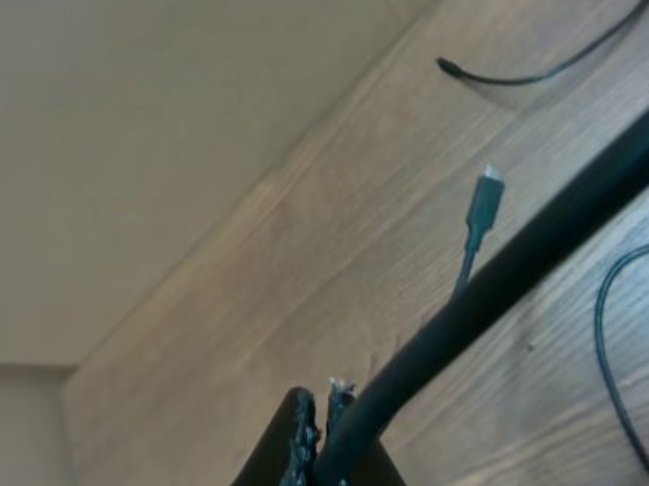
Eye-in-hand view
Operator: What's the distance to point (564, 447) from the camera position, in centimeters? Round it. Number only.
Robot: 34
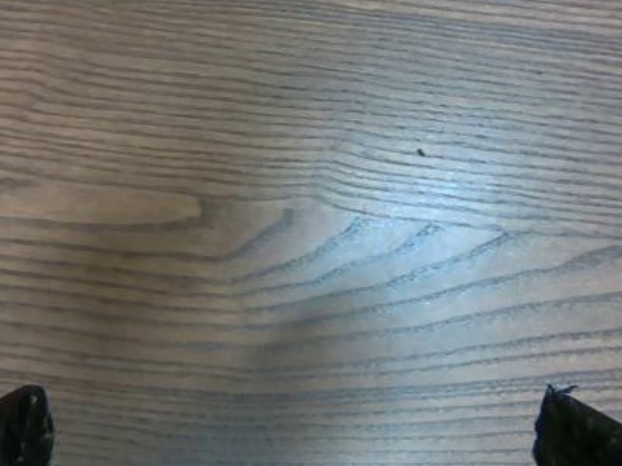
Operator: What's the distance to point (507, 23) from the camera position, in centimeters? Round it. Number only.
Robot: 22
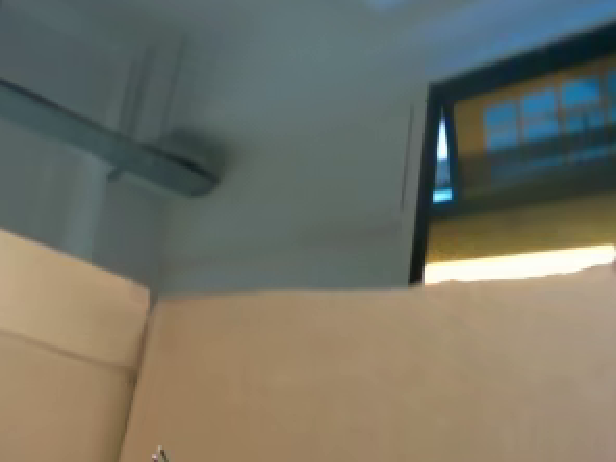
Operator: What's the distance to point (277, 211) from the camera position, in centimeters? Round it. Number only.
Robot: 441
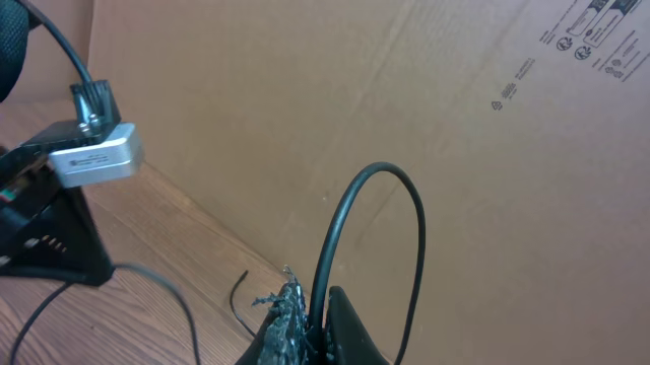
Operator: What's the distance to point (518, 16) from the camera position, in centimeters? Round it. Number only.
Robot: 43
